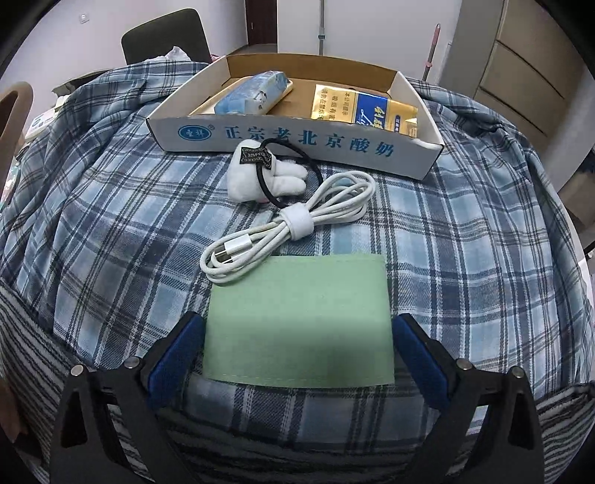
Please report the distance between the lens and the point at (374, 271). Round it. 12 centimeters.
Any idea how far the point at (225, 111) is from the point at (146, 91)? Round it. 18 centimeters.
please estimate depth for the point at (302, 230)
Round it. 13 centimeters.
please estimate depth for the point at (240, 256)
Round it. 12 centimeters.
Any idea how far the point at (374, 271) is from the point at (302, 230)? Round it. 5 centimeters.
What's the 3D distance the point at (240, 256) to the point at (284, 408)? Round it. 8 centimeters.
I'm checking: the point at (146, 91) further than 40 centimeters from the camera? Nope.
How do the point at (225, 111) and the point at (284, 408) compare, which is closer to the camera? The point at (284, 408).
